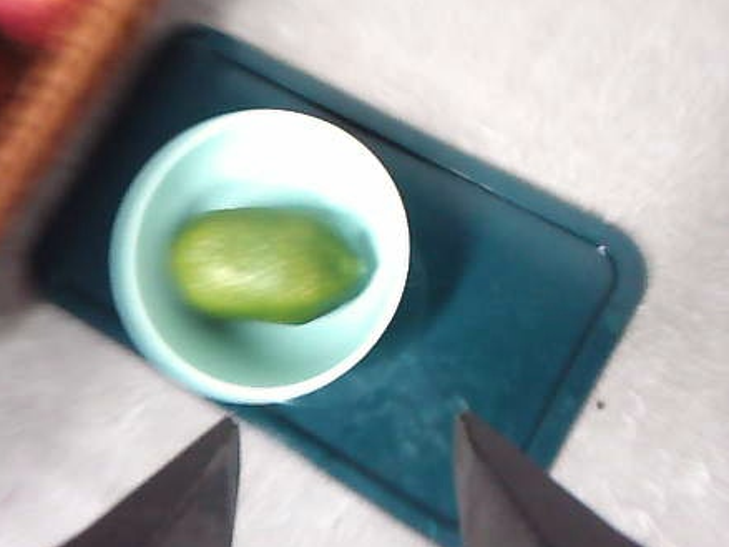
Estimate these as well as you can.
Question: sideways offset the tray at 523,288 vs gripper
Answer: Best guess: 0.082 meters right.

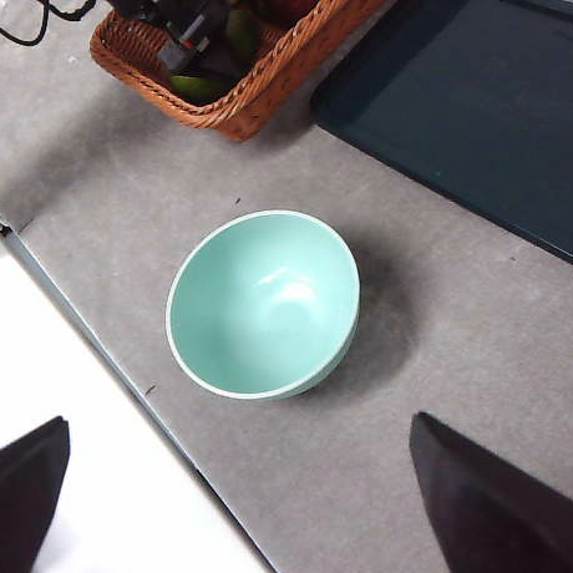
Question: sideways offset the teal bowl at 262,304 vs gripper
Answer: Best guess: 0.014 meters right.

